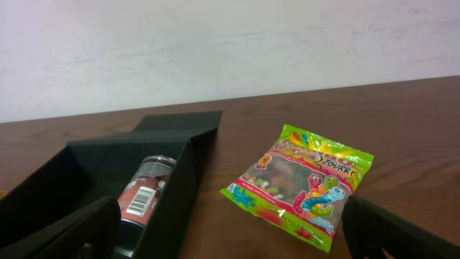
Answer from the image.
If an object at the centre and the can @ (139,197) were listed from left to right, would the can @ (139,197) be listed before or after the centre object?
before
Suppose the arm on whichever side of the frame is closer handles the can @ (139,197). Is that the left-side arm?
yes
